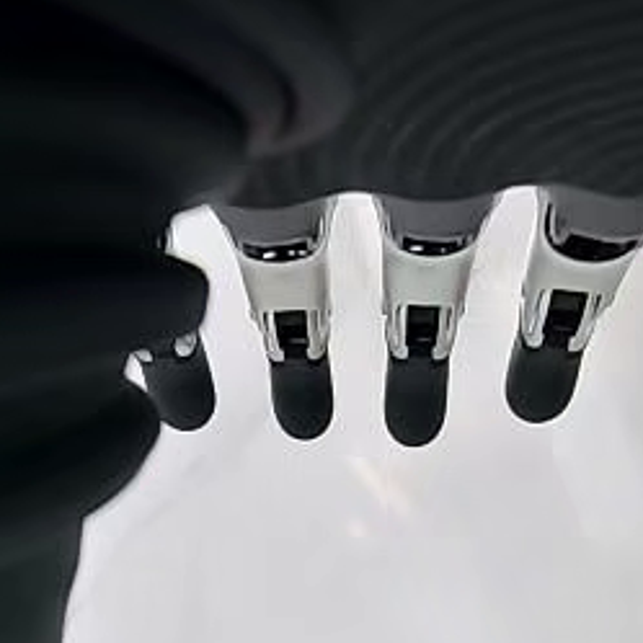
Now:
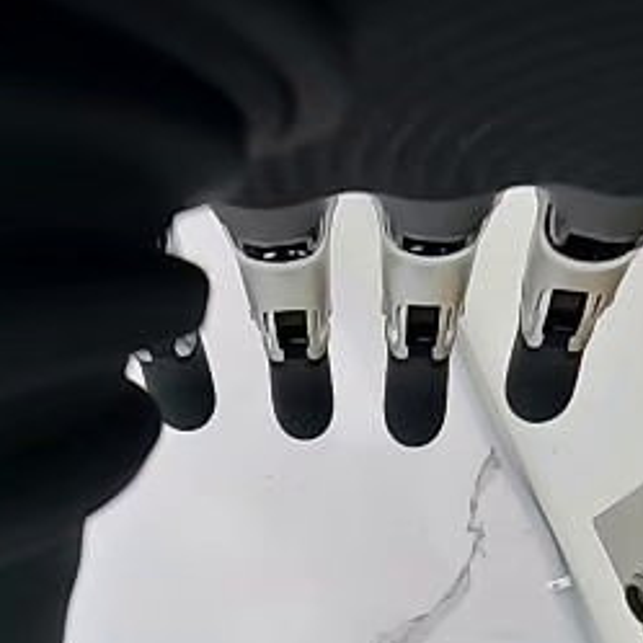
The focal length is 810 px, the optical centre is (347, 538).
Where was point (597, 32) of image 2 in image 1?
on the gripper
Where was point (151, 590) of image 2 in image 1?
out of view
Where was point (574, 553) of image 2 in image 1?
out of view
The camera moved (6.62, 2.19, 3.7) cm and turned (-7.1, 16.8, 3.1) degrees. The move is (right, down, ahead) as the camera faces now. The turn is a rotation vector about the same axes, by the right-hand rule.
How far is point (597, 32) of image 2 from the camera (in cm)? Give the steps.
Match in image 1: it moves with the camera, so can't triangulate
Depth by eye ≈ 6.9 cm
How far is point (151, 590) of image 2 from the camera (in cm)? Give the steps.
Match in image 1: out of view, so can't triangulate
Depth by eye ≈ 51.4 cm
